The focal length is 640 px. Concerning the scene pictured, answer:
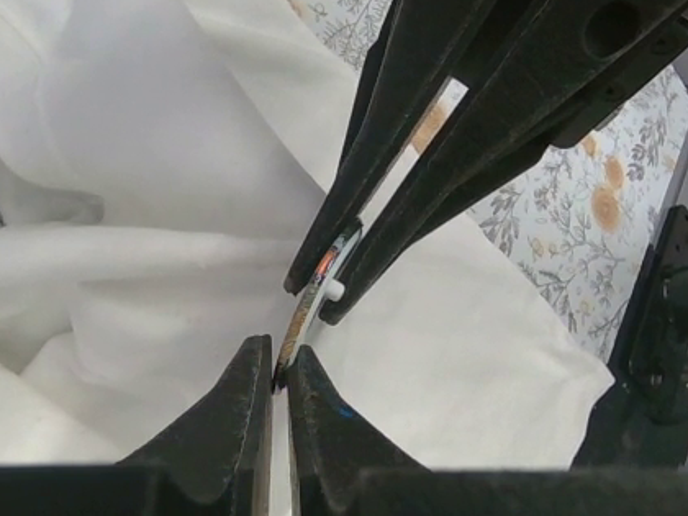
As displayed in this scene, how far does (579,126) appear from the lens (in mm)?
170

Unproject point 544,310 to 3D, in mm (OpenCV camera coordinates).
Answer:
(142, 38, 471)

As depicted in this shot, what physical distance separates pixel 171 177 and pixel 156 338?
56mm

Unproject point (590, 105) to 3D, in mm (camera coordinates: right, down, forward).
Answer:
(59, -37, 162)

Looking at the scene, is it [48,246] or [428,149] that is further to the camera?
[48,246]

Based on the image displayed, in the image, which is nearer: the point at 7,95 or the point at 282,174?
the point at 282,174

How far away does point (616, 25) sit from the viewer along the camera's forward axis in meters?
0.119

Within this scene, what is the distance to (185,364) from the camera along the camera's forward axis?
0.219m

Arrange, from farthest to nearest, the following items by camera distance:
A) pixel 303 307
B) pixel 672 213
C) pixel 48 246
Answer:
pixel 672 213, pixel 48 246, pixel 303 307

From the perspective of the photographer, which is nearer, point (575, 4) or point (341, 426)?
point (341, 426)

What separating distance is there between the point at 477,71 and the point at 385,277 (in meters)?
0.246

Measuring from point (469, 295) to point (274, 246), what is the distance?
9.38 inches

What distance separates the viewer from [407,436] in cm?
37.4

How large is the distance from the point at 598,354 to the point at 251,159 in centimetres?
39.1

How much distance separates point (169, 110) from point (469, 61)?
0.120m

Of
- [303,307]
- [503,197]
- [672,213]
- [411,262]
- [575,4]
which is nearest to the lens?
[575,4]

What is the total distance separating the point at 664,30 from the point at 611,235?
45.0 cm

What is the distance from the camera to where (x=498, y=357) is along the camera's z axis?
0.435 meters

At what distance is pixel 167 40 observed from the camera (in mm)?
234

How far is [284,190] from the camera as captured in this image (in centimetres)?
21.2

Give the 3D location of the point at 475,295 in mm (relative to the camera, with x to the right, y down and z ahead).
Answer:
(85, 25, 429)

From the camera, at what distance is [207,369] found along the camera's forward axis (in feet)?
0.720

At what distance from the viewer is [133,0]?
247mm
